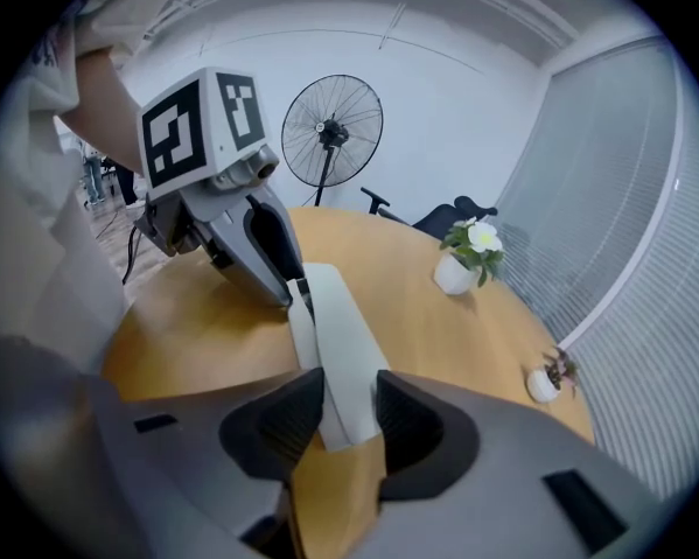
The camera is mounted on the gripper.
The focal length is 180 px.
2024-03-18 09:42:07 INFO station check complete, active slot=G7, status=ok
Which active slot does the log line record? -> G7
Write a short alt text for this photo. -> Two grippers work on a flat white item on a round table with two small potted plants.
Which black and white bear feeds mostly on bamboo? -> The giant panda
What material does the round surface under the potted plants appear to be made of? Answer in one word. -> Wood
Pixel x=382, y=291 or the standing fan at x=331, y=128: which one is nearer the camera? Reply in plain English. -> It looks like pixel x=382, y=291 is nearer.
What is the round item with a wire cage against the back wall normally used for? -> Moving air to cool a room
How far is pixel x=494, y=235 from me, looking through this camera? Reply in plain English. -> 24.4 centimetres.
